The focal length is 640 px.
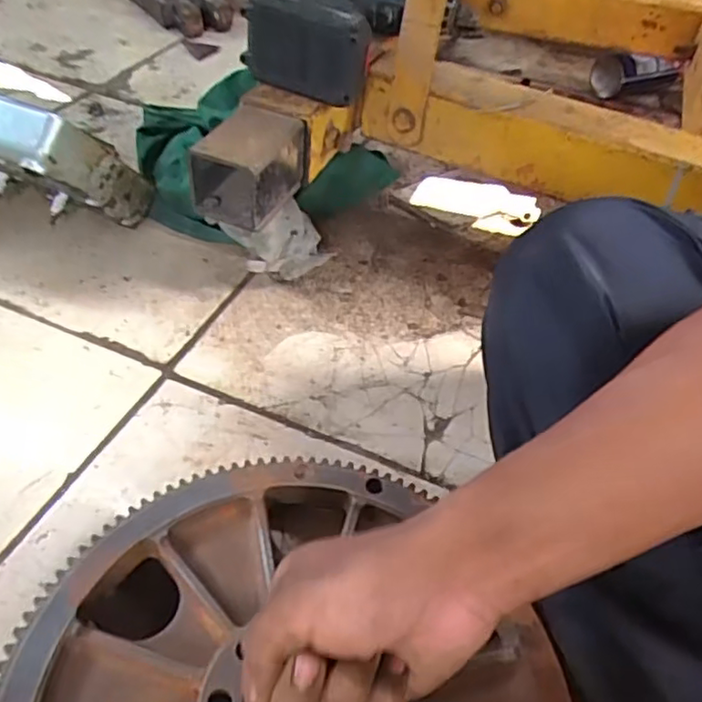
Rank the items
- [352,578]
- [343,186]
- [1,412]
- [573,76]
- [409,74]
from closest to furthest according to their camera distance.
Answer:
[352,578] < [1,412] < [409,74] < [343,186] < [573,76]

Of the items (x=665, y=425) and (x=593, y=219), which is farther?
(x=593, y=219)

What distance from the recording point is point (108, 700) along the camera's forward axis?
342 mm

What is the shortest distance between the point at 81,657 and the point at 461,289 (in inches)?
19.00

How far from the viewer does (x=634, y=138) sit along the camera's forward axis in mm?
580

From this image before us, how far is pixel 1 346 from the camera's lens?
553mm

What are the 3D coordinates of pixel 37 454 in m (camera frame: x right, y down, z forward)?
(-0.239, 0.079, 0.482)

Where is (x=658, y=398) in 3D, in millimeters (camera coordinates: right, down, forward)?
(147, 23, 306)

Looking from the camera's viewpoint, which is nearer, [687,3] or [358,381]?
[358,381]

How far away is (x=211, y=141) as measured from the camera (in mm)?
517

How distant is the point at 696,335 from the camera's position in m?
0.320

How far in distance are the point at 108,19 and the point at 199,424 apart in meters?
0.833

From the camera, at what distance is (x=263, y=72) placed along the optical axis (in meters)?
0.572

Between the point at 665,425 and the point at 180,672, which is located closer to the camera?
the point at 665,425

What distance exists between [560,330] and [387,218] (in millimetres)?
411

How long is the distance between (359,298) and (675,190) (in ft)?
0.998

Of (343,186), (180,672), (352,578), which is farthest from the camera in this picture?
(343,186)

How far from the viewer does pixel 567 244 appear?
40.3 centimetres

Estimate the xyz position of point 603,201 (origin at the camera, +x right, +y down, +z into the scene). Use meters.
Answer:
(0.165, -0.098, 0.418)

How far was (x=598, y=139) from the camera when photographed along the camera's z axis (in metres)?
0.577

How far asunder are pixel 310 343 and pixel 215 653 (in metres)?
0.304

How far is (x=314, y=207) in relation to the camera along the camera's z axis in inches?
27.76

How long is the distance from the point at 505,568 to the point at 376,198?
554 mm
